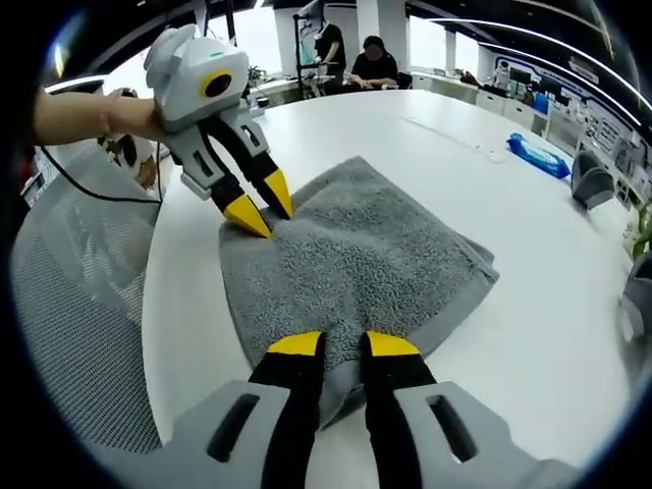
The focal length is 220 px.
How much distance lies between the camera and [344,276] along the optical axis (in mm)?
142

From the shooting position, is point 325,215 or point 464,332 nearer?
point 464,332

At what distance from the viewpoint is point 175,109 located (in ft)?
0.324

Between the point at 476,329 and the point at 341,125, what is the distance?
453 millimetres

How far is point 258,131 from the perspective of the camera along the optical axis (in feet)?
0.581

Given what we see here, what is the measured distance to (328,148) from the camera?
346mm

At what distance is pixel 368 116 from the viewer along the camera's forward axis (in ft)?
1.592

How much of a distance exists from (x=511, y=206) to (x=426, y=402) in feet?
0.919

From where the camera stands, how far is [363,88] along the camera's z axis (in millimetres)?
1798

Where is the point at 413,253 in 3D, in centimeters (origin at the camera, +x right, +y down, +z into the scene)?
(5.2, 1.1, 14.4)

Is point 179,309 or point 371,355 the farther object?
point 179,309

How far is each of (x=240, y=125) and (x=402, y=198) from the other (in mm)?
161

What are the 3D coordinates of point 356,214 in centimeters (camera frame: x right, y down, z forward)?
(1.5, -1.9, 17.7)

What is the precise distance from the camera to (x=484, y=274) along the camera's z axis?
0.390ft

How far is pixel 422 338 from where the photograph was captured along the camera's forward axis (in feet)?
0.353

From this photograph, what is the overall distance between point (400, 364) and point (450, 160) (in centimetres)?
32.7

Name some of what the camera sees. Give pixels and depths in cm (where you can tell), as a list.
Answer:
- towel [346,265]: 14.7 cm
- chair [71,336]
